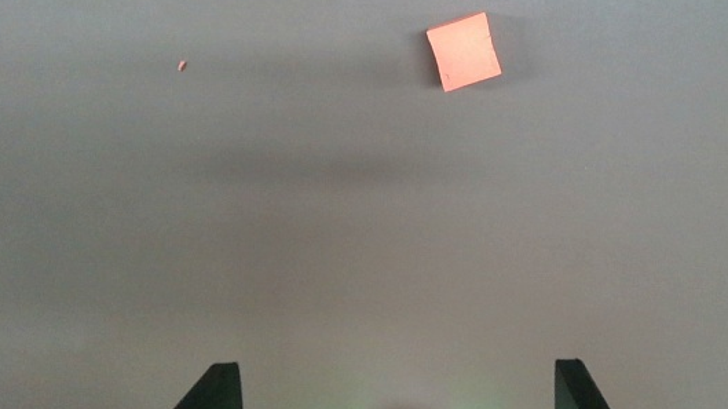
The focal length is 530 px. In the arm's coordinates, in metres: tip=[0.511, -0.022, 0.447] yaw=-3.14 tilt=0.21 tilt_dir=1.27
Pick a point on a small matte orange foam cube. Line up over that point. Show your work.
Small matte orange foam cube: at (463, 47)
Going straight down, the gripper lands at: (445, 99)
Error right in the image ≈ 0.019 m
Error up in the image ≈ 0.061 m
Image right, in the arm's axes = (cos(yaw), sin(yaw)) = (cos(-3.14), sin(-3.14)) = (-1.000, -0.002)
Image up, in the arm's axes = (-sin(yaw), cos(yaw)) = (0.002, -1.000)
Move = error right × image right + error up × image up = 0.019 × (-1.000, -0.002) + 0.061 × (0.002, -1.000) = (-0.019, -0.061) m
New position = tip + move = (0.511, -0.022) + (-0.019, -0.061) = (0.492, -0.083) m
Distance to move = √((-0.019)² + (-0.061)²) = 0.064 m
Lined up already (within 0.02 m)? 0.064 ≥ 0.02, so no
